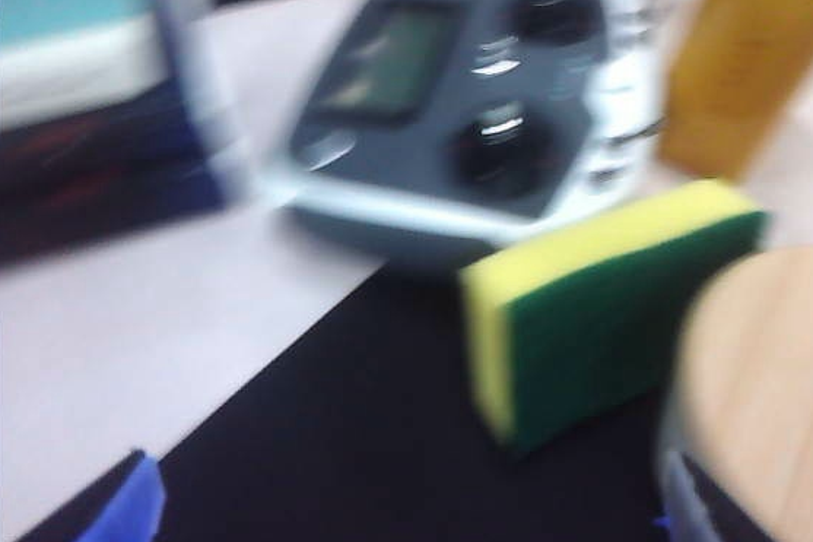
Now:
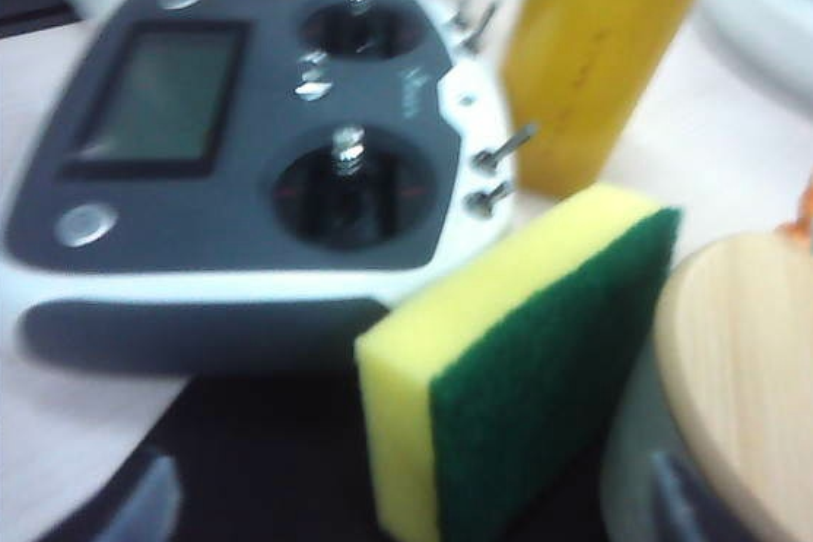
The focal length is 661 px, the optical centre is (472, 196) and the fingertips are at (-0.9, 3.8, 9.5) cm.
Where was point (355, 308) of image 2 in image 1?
[476, 244]
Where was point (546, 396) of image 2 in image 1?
[610, 339]
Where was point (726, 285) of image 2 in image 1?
[770, 286]
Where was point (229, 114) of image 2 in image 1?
[435, 80]
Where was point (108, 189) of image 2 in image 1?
[343, 128]
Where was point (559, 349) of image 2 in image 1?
[624, 306]
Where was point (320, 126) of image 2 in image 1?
[495, 98]
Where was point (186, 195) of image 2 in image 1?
[390, 139]
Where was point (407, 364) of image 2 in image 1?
[492, 292]
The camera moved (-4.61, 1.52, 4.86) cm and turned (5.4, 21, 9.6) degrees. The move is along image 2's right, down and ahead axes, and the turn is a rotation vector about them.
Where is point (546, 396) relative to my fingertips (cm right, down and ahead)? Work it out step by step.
Match in image 1: (610, 339)
Lens distortion: small
Without the rotation = (610, 339) rotated by (-5.4, -21, -9.6) degrees = (394, 398)
Disparity in x = 394 − 546 = -152 px
Pixels from centre = 394 − 472 = -78 px
Depth = (focal length × move right − pixels from centre × move ahead) ÷ disparity = (661 × (-4.61) − (-78) × 4.86) ÷ (-152) = (-3047.21 − (-379.08)) ÷ (-152) = -2668.13 ÷ (-152) = 17.6 cm
Right of the camera = (x − centre x) × depth ÷ focal length = (546 − 472) × 17.6 ÷ 661 = 2.0 cm
Down from the camera = (y − centre y) × depth ÷ focal length = (396 − 196) × 17.6 ÷ 661 = 5.3 cm
From the fingertips = (right, down, depth) − fingertips = (2.0, 5.3, 17.6) − (-0.9, 3.8, 9.5) = (2.9, 1.5, 8.1) cm
Between the fingers? no
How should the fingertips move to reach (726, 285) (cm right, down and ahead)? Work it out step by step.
Match in image 1: (770, 286)
Lens distortion: small
Without the rotation = (770, 286) rotated by (-5.4, -21, -9.6) degrees = (527, 312)
Disparity in x = 527 − 726 = -199 px
Pixels from centre = 527 − 472 = 55 px
Depth = (focal length × move right − pixels from centre × move ahead) ÷ disparity = (661 × (-4.61) − 55 × 4.86) ÷ (-199) = (-3047.21 − 267.3) ÷ (-199) = -3314.51 ÷ (-199) = 16.7 cm
Right of the camera = (x − centre x) × depth ÷ focal length = (726 − 472) × 16.7 ÷ 661 = 6.4 cm
Down from the camera = (y − centre y) × depth ÷ focal length = (285 − 196) × 16.7 ÷ 661 = 2.2 cm
From the fingertips = (right, down, depth) − fingertips = (6.4, 2.2, 16.7) − (-0.9, 3.8, 9.5) = (7.3, -1.6, 7.2) cm
Between the fingers? no
